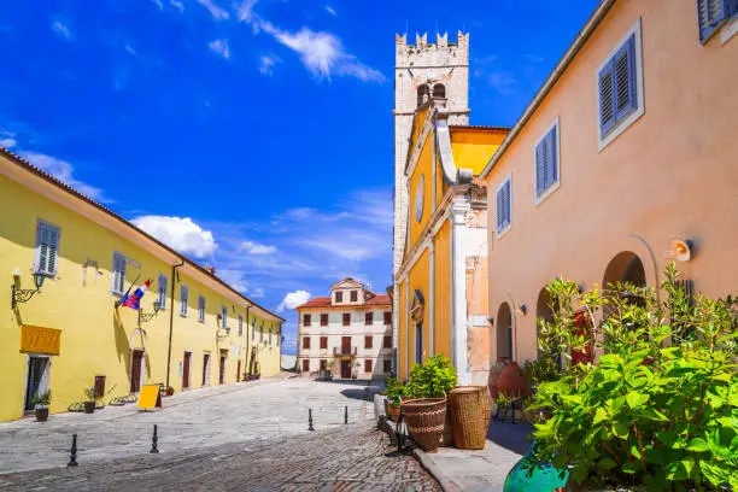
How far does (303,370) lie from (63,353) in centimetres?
4959

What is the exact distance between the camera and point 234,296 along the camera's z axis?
41750 millimetres

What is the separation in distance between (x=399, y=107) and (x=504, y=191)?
37078 millimetres

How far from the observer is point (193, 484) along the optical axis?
812 centimetres

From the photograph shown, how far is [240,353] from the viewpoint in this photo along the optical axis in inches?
1741

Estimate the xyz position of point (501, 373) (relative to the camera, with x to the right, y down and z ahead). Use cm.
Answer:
(257, 248, 1241)

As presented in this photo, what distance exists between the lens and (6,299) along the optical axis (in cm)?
1622

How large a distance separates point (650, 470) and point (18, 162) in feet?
54.1

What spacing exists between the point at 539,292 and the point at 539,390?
8.63 m

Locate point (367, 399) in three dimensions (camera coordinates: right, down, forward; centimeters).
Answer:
(-8, 669, 2773)

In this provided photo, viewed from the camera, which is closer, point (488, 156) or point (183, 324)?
point (488, 156)

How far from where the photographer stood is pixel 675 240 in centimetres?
651

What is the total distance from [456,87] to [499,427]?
137 ft

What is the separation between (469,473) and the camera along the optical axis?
297 inches

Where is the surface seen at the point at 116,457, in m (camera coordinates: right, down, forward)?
(-4.31, 3.61, 10.87)

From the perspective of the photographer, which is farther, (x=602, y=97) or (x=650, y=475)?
(x=602, y=97)

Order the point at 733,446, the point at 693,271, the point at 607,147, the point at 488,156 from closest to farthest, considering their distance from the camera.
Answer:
the point at 733,446
the point at 693,271
the point at 607,147
the point at 488,156

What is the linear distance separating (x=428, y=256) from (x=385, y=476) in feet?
44.8

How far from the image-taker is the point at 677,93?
262 inches

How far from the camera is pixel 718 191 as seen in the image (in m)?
5.91

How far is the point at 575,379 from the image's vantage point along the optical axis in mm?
3135

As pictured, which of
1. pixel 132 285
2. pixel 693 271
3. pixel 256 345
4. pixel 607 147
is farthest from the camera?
pixel 256 345
